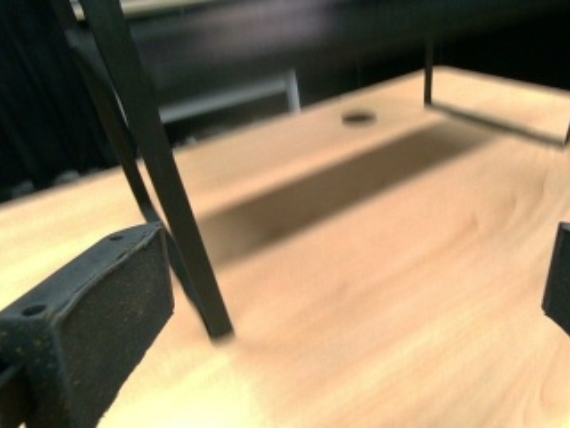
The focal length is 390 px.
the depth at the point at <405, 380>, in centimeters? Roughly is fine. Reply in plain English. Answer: Along the camera's viewing axis, the point at <405, 380> is 18 cm out.
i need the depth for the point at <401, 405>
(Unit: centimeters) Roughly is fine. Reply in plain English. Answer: The point at <401, 405> appears at a camera distance of 17 cm.
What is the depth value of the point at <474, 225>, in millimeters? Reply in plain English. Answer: Seen from the camera, the point at <474, 225> lies at a depth of 259 mm.
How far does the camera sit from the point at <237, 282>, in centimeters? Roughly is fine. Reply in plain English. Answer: From the viewpoint of this photo, the point at <237, 282> is 25 cm away.
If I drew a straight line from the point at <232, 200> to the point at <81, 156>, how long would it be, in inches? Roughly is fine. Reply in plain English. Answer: Taking depth into account, the point at <232, 200> and the point at <81, 156> are 71 in apart.
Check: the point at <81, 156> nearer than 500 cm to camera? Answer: yes
